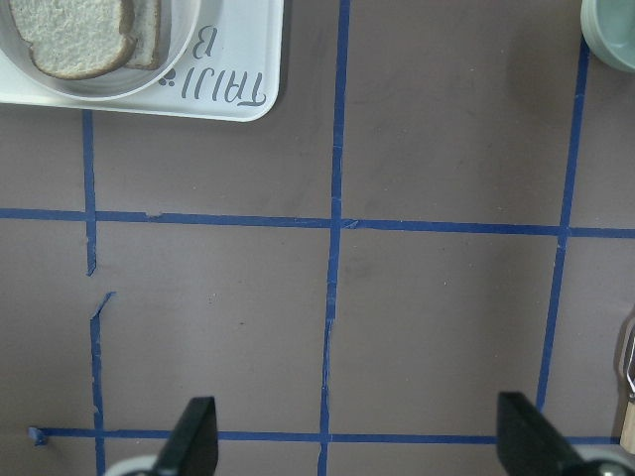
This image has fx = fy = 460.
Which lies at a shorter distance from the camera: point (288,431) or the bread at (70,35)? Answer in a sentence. In the comparison between point (288,431) and the bread at (70,35), the closer to the camera is the bread at (70,35).
